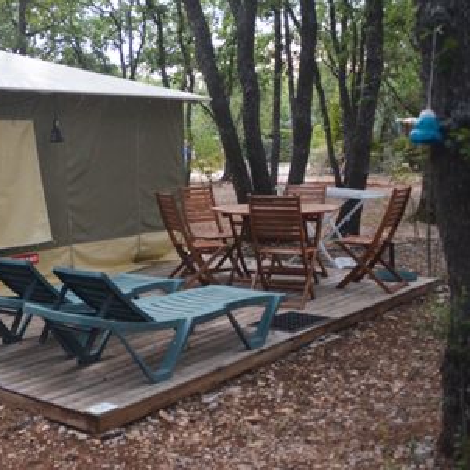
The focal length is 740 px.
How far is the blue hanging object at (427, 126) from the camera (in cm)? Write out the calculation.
Edges: (426, 109), (426, 144)
True size ≈ 13.0 cm
Apparent size = 144 - 109 = 35 px
Distance from the camera = focal length * true size / apparent size = 740 * 13.0 / 35 = 274.9 cm
